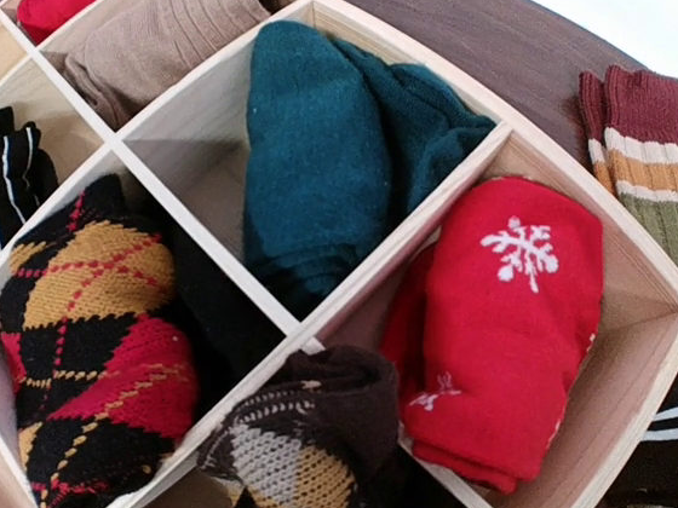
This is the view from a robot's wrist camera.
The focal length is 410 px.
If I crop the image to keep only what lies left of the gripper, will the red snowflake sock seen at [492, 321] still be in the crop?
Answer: No
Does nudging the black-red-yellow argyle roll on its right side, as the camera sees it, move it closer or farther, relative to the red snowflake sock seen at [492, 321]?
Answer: Farther
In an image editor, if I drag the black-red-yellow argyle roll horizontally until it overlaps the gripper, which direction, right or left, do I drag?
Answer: Right
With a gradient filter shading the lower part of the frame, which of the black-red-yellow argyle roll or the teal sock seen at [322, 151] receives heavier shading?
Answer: The black-red-yellow argyle roll
